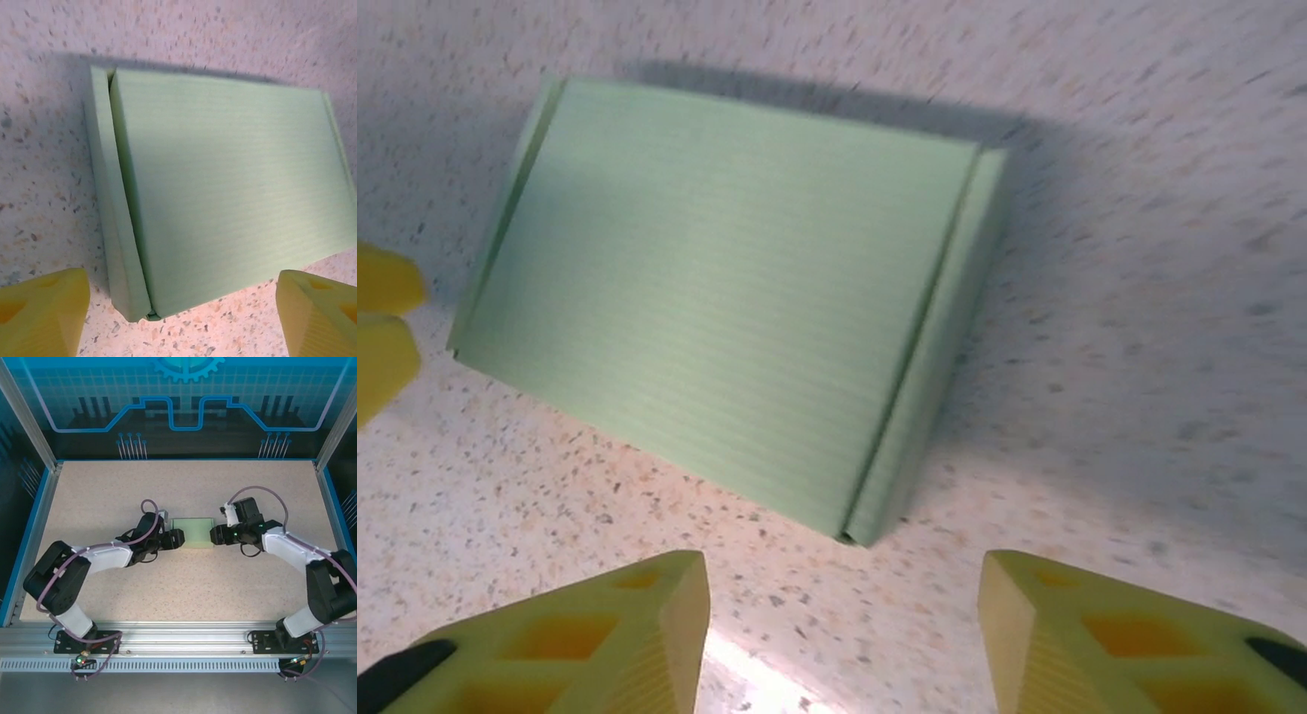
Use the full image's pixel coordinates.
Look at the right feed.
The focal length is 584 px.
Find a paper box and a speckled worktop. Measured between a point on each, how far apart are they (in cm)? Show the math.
Paper box: pixel (730, 285), depth ≈ 15.7 cm
Speckled worktop: pixel (1158, 297), depth ≈ 15.9 cm
Difference across the image ≈ 11.7 cm
Depth difference = 15.9 - 15.7 = 0.2 cm
Straight-line distance = √(difference across the image² + depth difference²) = √(11.7² + 0.2²) = 11.7 cm
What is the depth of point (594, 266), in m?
0.17
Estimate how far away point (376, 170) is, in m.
0.28
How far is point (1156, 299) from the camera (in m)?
0.16
